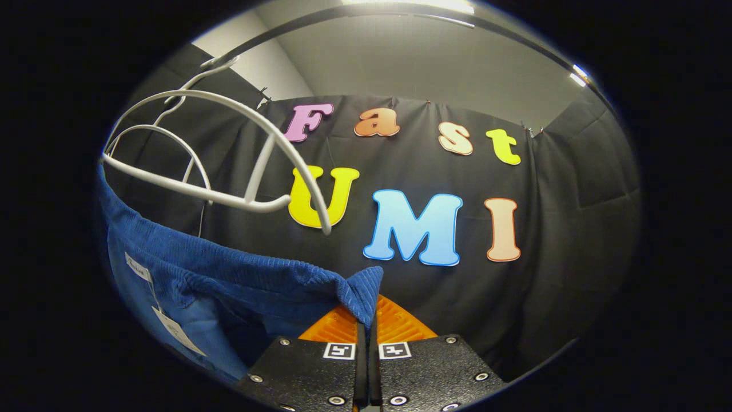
[INFO] closer: the spot at pixel (x=460, y=317) or the spot at pixel (x=485, y=179): the spot at pixel (x=460, y=317)
[INFO] direct distance the spot at pixel (x=345, y=73)–the spot at pixel (x=408, y=268): 245.8 centimetres
[INFO] est. distance the spot at pixel (x=485, y=179) to the spot at pixel (x=310, y=213): 74.6 centimetres
[INFO] depth reading for the spot at pixel (x=345, y=73): 167.4 centimetres
[INFO] range to the spot at pixel (x=310, y=213): 70.5 centimetres
[INFO] distance from camera to the spot at pixel (x=408, y=268): 59.0 centimetres
[INFO] camera depth of the spot at pixel (x=265, y=139): 82.1 centimetres
